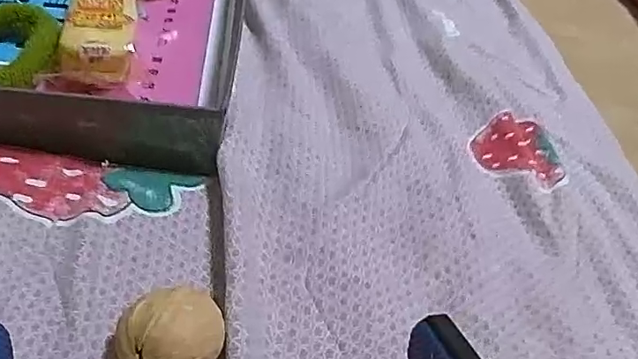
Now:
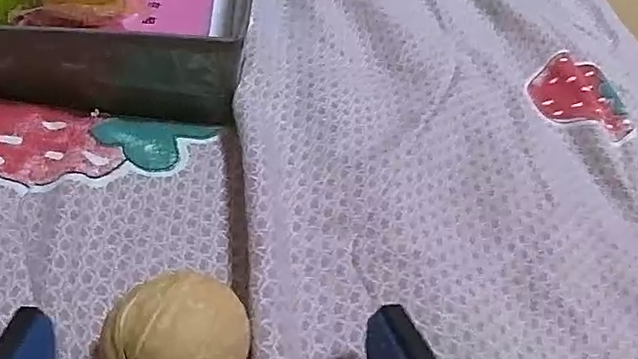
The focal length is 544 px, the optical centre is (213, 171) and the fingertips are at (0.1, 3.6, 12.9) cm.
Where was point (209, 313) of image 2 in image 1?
[196, 314]
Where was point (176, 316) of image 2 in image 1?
[173, 314]
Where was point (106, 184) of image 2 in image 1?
[115, 221]
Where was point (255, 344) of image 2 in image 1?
[228, 338]
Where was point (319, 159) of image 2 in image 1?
[284, 204]
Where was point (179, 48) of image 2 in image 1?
[175, 114]
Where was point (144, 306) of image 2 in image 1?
[151, 306]
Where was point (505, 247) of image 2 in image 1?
[432, 275]
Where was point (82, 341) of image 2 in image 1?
[99, 337]
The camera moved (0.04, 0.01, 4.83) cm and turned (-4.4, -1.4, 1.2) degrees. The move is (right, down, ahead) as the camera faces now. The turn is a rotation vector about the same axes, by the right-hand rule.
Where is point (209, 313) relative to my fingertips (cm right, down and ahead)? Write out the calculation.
In image 1: (196, 314)
Lens distortion: small
With the camera's turn undone = (196, 314) rotated by (4.4, 1.4, -1.2) degrees = (212, 270)
Parallax in y = 270 − 313 = -43 px
Pixels from centre = 270 − 171 = 99 px
Depth = (focal length × move down − pixels from centre × move ahead) ÷ parallax = (544 × 0.01 − 99 × 4.83) ÷ (-43) = (5.44 − 478.17) ÷ (-43) = -472.73 ÷ (-43) = 11.0 cm
Right of the camera = (x − centre x) × depth ÷ focal length = (209 − 213) × 11.0 ÷ 544 = -0.1 cm
Down from the camera = (y − centre y) × depth ÷ focal length = (313 − 171) × 11.0 ÷ 544 = 2.9 cm
From the fingertips = (right, down, depth) − fingertips = (-0.1, 2.9, 11.0) − (0.1, 3.6, 12.9) = (-0.2, -0.7, -1.9) cm
Between the fingers? maybe
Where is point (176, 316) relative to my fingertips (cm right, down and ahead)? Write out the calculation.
In image 1: (173, 314)
Lens distortion: small
With the camera's turn undone = (173, 314) rotated by (4.4, 1.4, -1.2) degrees = (189, 271)
Parallax in y = 271 − 316 = -45 px
Pixels from centre = 271 − 171 = 100 px
Depth = (focal length × move down − pixels from centre × move ahead) ÷ parallax = (544 × 0.01 − 100 × 4.83) ÷ (-45) = (5.44 − 483) ÷ (-45) = -477.56 ÷ (-45) = 10.6 cm
Right of the camera = (x − centre x) × depth ÷ focal length = (176 − 213) × 10.6 ÷ 544 = -0.7 cm
Down from the camera = (y − centre y) × depth ÷ focal length = (316 − 171) × 10.6 ÷ 544 = 2.8 cm
From the fingertips = (right, down, depth) − fingertips = (-0.7, 2.8, 10.6) − (0.1, 3.6, 12.9) = (-0.8, -0.8, -2.3) cm
Between the fingers? maybe
